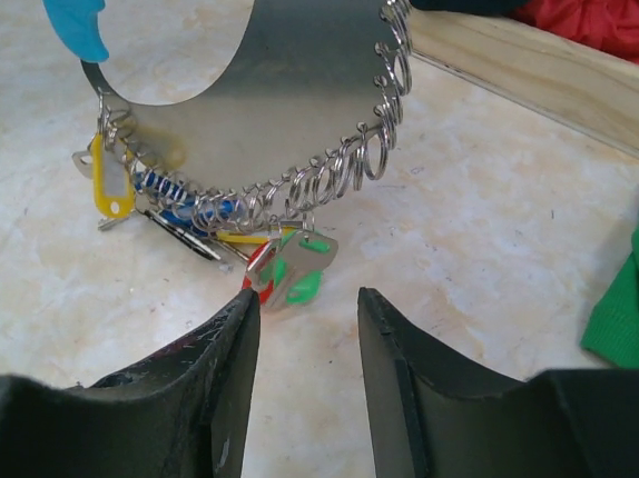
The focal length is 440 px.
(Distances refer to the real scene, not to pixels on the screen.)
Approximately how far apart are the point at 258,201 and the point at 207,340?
0.339 feet

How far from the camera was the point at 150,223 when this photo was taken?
0.271 metres

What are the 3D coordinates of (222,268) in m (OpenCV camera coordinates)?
(-0.055, 0.017, 0.249)

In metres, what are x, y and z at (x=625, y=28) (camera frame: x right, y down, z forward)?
(0.232, -0.160, 0.326)

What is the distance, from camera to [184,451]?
0.200 feet

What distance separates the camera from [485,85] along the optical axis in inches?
14.29

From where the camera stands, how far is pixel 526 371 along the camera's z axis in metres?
0.211

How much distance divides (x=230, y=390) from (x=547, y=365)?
0.594 feet

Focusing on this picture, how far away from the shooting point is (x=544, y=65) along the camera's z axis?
1.046 feet

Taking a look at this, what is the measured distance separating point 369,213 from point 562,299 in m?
0.120

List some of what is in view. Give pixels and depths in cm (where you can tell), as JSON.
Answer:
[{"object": "green-tagged key", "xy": [296, 275], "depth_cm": 21.4}, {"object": "blue segment", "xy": [77, 8], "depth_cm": 16.7}, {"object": "keyring", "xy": [289, 69]}]

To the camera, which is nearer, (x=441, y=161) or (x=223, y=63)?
(x=441, y=161)

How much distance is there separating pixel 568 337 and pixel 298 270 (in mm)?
143

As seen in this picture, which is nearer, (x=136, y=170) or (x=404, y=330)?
(x=404, y=330)

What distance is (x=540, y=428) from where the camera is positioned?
0.123 ft

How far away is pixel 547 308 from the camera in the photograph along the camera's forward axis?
0.233m

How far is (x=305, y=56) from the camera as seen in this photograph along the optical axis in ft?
0.446

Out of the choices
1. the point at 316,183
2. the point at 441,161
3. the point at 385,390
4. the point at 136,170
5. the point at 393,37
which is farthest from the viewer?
the point at 441,161
